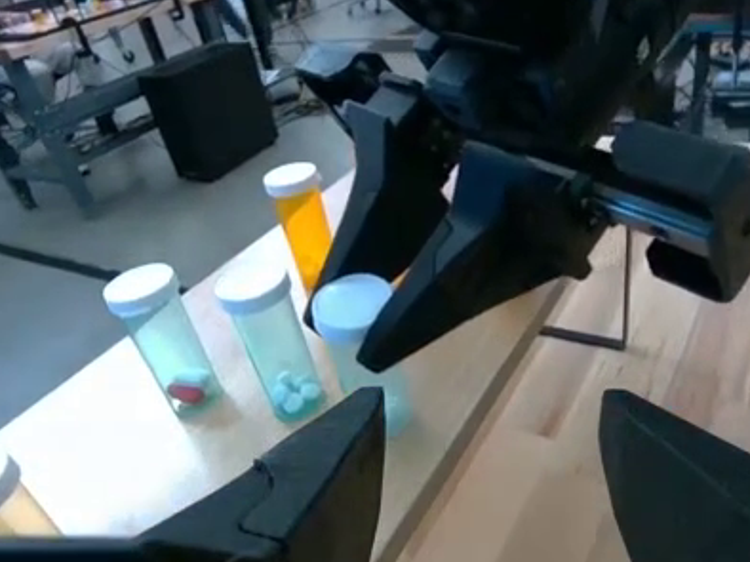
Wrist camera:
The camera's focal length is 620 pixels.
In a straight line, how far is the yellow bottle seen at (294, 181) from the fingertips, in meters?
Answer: about 0.223 m
